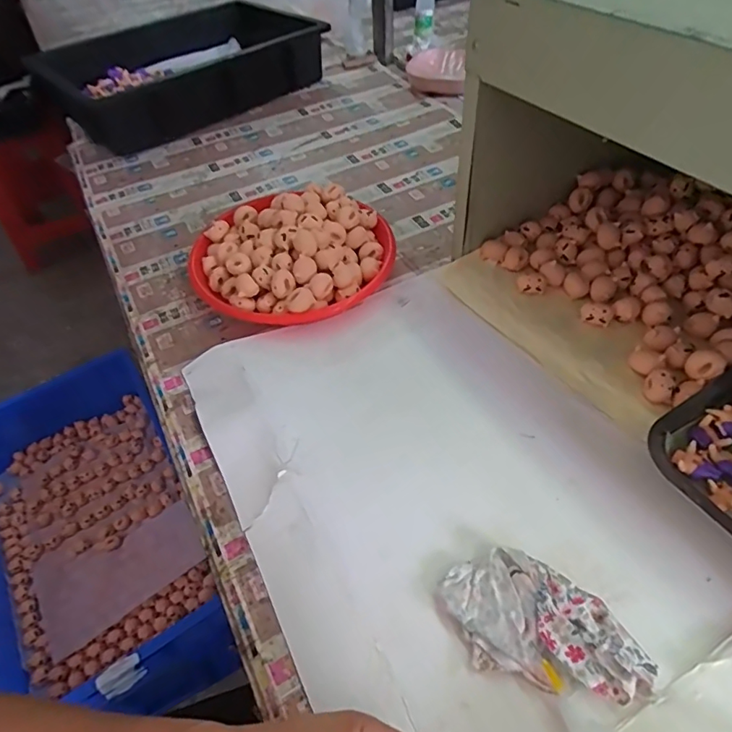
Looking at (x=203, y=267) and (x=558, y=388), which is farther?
(x=203, y=267)

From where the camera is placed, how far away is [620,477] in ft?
1.38

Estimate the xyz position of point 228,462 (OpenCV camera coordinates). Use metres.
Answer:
(-0.118, 0.083, 0.438)

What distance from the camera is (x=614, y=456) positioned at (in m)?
0.43

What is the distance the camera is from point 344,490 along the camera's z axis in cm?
42.1

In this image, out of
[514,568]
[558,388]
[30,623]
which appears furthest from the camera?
[30,623]

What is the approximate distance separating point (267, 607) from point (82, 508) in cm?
80.3

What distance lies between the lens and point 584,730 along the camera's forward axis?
0.30 m

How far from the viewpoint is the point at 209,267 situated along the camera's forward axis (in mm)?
590

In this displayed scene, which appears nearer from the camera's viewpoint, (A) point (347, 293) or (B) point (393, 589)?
(B) point (393, 589)

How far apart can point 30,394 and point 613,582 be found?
113.4cm

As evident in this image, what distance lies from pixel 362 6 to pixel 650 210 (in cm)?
79.3

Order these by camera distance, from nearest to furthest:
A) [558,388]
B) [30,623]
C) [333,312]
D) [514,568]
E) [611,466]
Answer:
[514,568] < [611,466] < [558,388] < [333,312] < [30,623]

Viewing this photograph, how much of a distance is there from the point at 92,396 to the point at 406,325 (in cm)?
88.5

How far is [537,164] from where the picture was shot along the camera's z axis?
1.873 ft

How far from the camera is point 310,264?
0.55 m

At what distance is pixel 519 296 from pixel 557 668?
14.00 inches

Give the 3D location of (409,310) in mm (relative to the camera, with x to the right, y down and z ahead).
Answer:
(48, -62, 567)

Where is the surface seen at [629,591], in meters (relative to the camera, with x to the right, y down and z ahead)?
(0.191, 0.164, 0.368)

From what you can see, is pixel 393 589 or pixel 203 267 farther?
pixel 203 267

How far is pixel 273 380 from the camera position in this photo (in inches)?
19.23

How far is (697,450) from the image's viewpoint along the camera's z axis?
0.41 meters

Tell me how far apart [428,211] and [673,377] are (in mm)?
370
